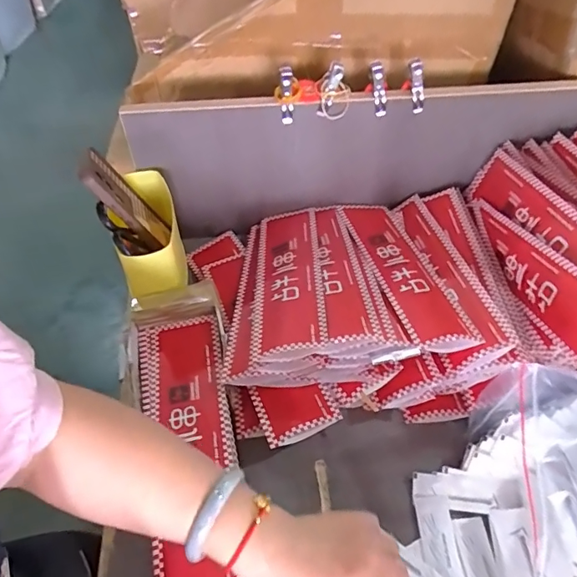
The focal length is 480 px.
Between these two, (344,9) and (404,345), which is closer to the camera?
(404,345)

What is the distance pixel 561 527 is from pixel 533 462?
8.6 cm

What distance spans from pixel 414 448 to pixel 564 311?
0.197 metres

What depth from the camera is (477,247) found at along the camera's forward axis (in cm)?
57.5

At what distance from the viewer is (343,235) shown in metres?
0.612

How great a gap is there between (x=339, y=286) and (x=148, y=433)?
25.7 centimetres

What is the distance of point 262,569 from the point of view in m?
0.331

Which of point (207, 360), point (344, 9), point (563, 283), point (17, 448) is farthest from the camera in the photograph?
point (344, 9)

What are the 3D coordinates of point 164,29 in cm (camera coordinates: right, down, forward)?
(-24.5, -51.2, 94.9)

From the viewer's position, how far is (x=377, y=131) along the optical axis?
23.32 inches

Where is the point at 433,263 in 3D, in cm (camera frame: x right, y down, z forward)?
(17.3, -3.0, 57.0)

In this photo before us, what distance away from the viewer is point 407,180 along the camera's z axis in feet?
2.116

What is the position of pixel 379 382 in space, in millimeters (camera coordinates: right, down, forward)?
(92, 95, 486)

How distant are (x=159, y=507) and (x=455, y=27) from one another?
607 mm

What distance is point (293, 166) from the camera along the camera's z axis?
626 millimetres

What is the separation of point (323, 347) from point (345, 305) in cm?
6.4

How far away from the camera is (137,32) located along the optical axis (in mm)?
953

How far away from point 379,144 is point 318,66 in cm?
13.2

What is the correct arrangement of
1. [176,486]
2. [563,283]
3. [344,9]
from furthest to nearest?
[344,9], [563,283], [176,486]

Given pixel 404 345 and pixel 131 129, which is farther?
pixel 131 129

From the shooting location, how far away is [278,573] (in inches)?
12.94

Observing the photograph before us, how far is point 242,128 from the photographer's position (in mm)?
572

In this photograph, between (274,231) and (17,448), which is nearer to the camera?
(17,448)
